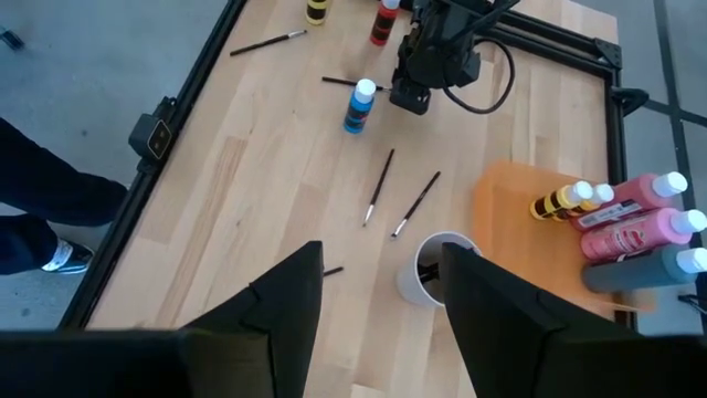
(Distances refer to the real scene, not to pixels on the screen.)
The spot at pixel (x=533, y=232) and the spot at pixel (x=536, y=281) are 7.8cm apart.
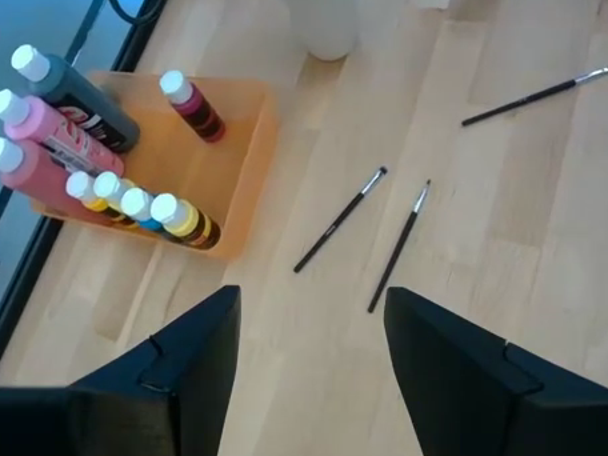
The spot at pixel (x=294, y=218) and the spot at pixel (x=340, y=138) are 10.1cm apart.
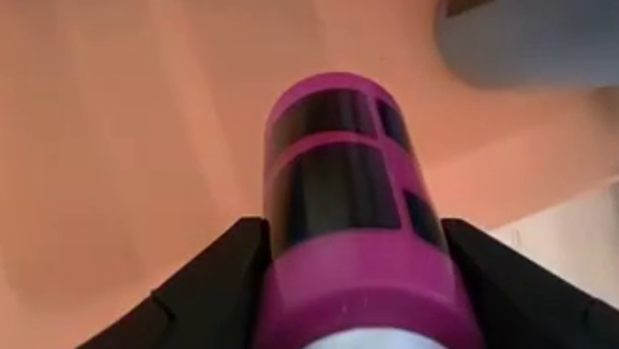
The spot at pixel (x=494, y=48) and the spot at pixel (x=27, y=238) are 18.1cm apart.
